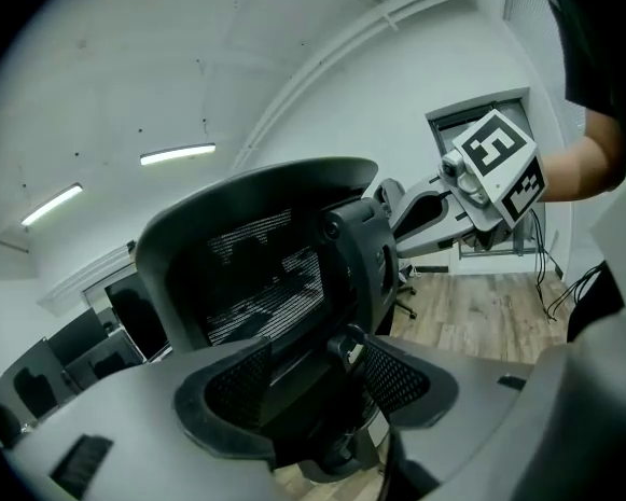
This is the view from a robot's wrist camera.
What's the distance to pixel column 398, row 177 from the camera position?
200.2 centimeters
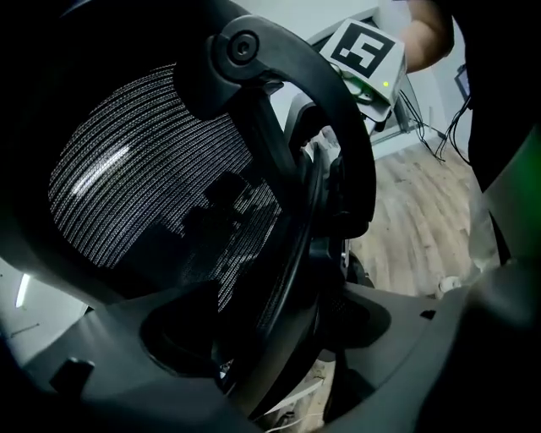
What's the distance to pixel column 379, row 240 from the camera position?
100.4 centimeters
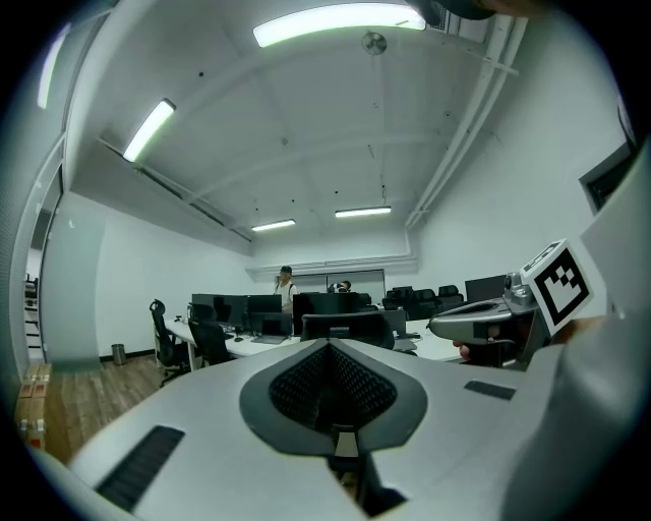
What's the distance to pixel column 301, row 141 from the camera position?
251.6 centimeters
